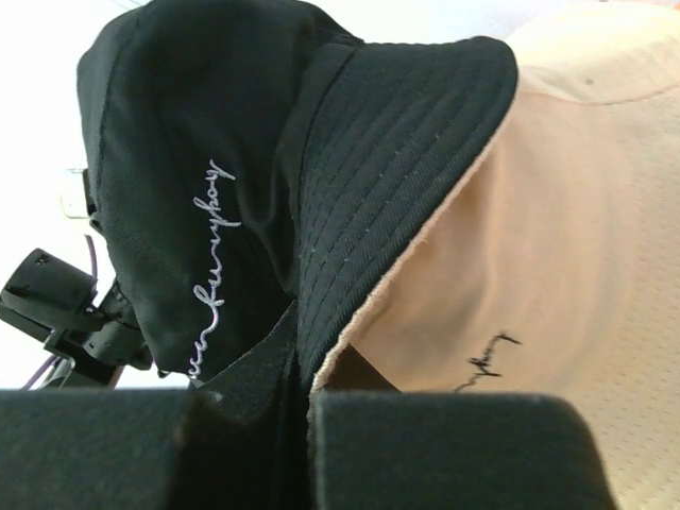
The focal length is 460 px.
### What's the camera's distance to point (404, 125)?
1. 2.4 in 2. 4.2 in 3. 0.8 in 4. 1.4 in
2.

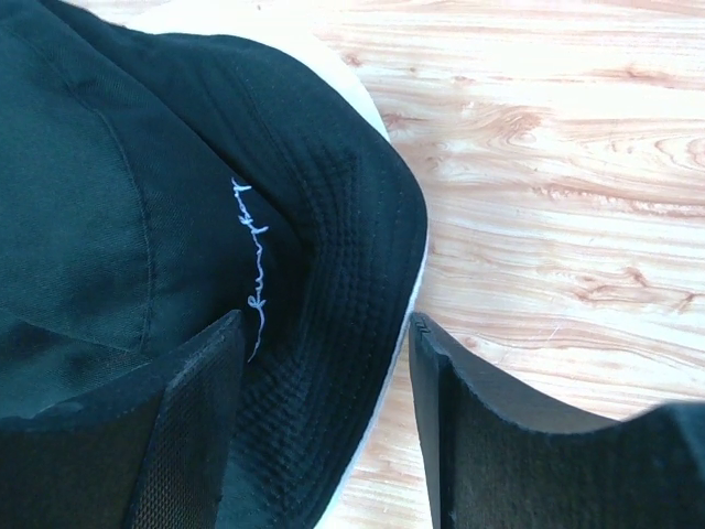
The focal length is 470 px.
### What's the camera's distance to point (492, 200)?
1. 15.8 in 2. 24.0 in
1.

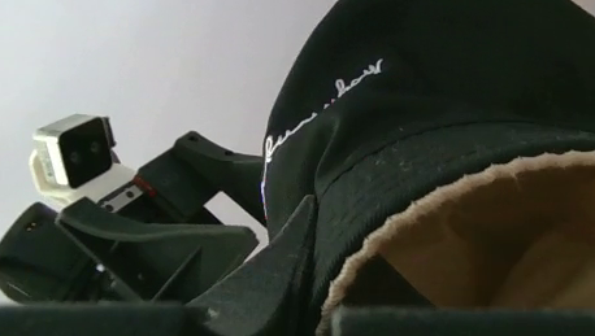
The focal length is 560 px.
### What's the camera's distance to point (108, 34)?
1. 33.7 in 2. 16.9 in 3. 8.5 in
1.

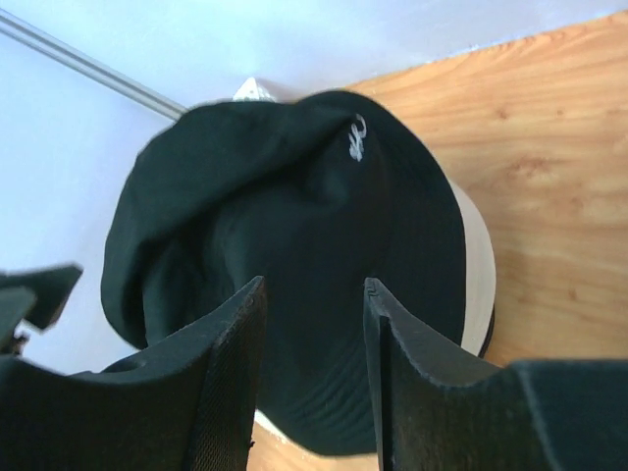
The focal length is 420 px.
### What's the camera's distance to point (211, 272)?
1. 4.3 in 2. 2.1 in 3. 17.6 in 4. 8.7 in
4.

